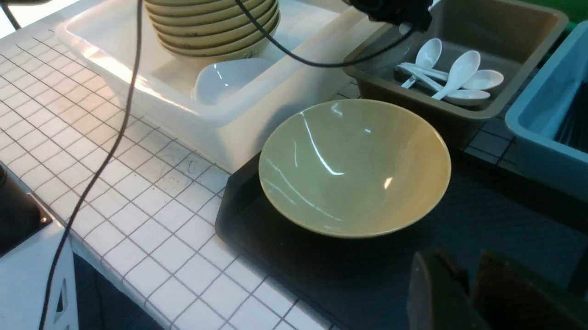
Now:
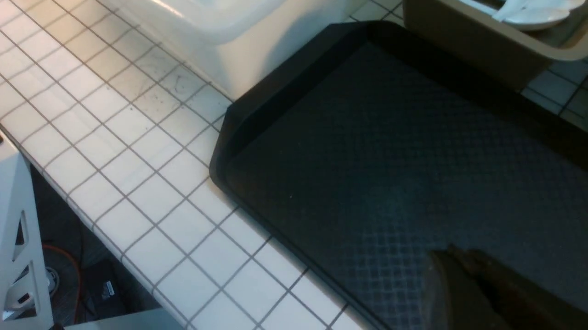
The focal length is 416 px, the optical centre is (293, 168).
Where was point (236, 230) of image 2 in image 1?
[238, 274]
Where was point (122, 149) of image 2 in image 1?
[146, 219]
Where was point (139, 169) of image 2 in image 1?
[159, 233]
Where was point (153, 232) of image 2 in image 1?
[171, 280]
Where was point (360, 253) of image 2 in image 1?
[339, 282]
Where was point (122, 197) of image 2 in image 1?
[146, 255]
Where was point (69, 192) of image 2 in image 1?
[103, 255]
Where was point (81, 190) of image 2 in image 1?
[112, 253]
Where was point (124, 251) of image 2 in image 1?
[147, 297]
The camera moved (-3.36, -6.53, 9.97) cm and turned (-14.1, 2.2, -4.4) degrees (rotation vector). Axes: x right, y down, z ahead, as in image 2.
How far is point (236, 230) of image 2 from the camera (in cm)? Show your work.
In image 1: (238, 274)
Lens distortion: small
Without the rotation = (238, 274) rotated by (14.1, -2.2, 4.4) degrees = (220, 165)
Shift in y = 165 − 230 = -65 px
Pixels from centre = 165 − 168 = -3 px
Depth = (focal length × move down − pixels from centre × move ahead) / shift = (416 × (-6.53) − (-3) × 9.97) / (-65) = (-2716.48 − (-29.91)) / (-65) = -2686.57 / (-65) = 41.3 cm
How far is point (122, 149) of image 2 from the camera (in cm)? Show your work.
In image 1: (146, 219)
Lens distortion: small
Without the rotation = (146, 219) rotated by (14.1, -2.2, 4.4) degrees = (128, 104)
Shift in y = 104 − 149 = -45 px
Pixels from centre = 104 − 168 = -64 px
Depth = (focal length × move down − pixels from centre × move ahead) / shift = (416 × (-6.53) − (-64) × 9.97) / (-45) = (-2716.48 − (-638.08)) / (-45) = -2078.4 / (-45) = 46.2 cm
